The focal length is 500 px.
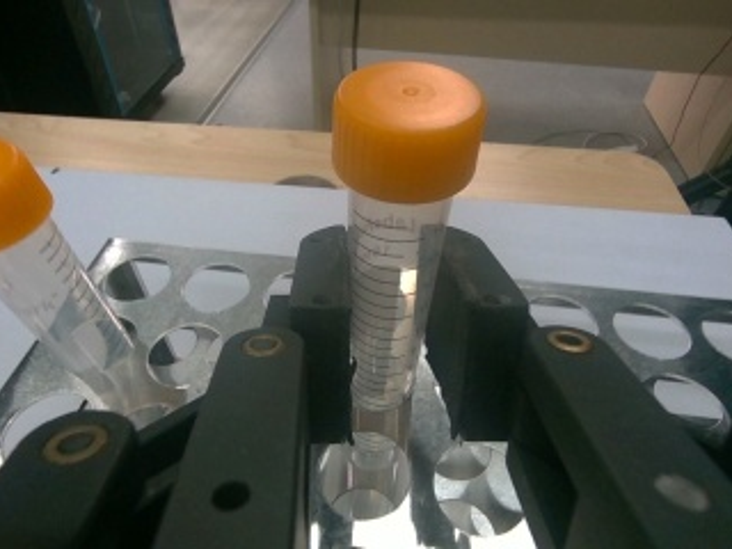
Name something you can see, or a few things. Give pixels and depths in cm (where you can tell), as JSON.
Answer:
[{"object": "metal rack", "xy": [669, 341]}, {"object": "upright tube", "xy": [406, 126], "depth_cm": 5.5}]

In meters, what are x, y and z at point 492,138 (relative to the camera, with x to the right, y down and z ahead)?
(0.431, -0.464, 1.706)

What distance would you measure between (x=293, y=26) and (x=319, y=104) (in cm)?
122.6

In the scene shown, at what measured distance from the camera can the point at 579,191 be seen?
0.337 m

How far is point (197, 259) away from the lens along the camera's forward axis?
0.147 metres

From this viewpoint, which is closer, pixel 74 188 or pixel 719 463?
pixel 719 463

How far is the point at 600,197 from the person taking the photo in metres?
0.332

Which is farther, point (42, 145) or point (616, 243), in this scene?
point (42, 145)

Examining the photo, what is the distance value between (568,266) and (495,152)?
140 millimetres

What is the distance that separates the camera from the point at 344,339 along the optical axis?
75 mm

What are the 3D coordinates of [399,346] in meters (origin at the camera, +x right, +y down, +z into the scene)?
(0.006, 0.012, 0.085)

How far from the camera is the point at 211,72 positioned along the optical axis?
6.666ft

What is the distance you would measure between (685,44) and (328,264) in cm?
149.9

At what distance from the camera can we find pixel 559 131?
5.765 feet

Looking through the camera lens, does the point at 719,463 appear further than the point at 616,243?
No

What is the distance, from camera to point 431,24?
129.8 centimetres

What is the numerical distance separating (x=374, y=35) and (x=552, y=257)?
1249 millimetres

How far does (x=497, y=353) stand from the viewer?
0.077m
